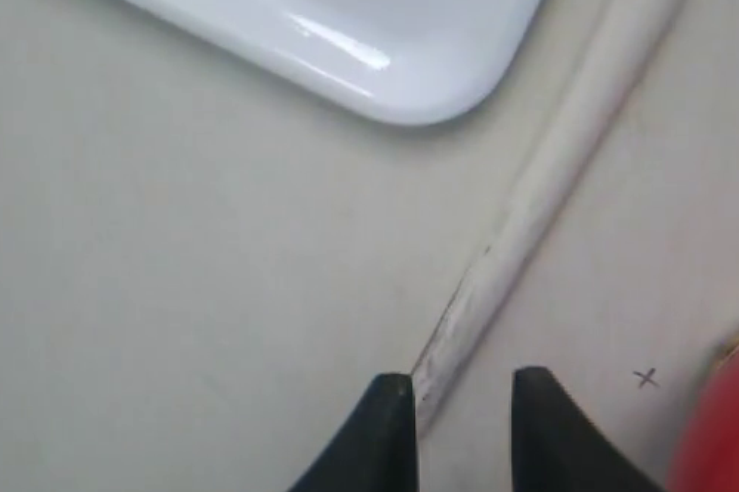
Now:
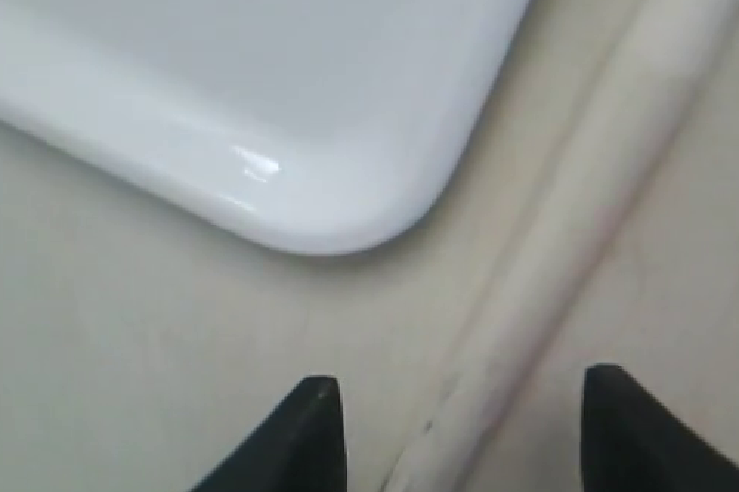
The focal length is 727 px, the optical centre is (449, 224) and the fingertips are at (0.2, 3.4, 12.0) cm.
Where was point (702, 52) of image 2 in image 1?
out of view
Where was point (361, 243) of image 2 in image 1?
[444, 114]
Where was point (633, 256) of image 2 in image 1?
[635, 121]
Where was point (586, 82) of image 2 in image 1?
out of view
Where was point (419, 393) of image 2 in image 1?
[481, 225]
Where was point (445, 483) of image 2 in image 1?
[498, 292]
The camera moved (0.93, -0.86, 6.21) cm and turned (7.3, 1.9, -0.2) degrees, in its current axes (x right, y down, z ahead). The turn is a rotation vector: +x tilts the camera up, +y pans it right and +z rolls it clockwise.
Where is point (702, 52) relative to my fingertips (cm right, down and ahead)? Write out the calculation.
Match in image 1: out of view, so can't triangulate
Estimated depth ~ 11.3 cm
Right of the camera = (x - centre x) * depth / focal length = (702 - 449) * 11.3 / 727 = 3.9 cm
Down from the camera = (y - centre y) * depth / focal length = (52 - 224) * 11.3 / 727 = -2.7 cm
From the fingertips = (right, down, depth) - fingertips = (3.9, -2.7, 11.3) - (0.2, 3.4, 12.0) = (3.7, -6.1, -0.7) cm
Would the fingertips close on that exact spot? no
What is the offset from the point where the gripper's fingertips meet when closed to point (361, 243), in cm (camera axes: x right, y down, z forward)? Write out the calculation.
Match in image 1: (444, 114)
Lens distortion: small
Without the rotation = (444, 114) rotated by (-7.3, -1.9, 0.2) degrees = (420, 207)
Shift in x = 420 - 361 = 59 px
Pixels from centre = 420 - 449 = -29 px
Depth = (focal length * move right - pixels from centre * move ahead) / shift = (727 * 0.93 - (-29) * 6.21) / 59 = (676.11 - (-180.09)) / 59 = 856.2 / 59 = 14.5 cm
Right of the camera = (x - centre x) * depth / focal length = (361 - 449) * 14.5 / 727 = -1.8 cm
Down from the camera = (y - centre y) * depth / focal length = (243 - 224) * 14.5 / 727 = 0.4 cm
From the fingertips = (right, down, depth) - fingertips = (-1.8, 0.4, 14.5) - (0.2, 3.4, 12.0) = (-2.0, -3.0, 2.5) cm
Would the fingertips close on that exact spot? no
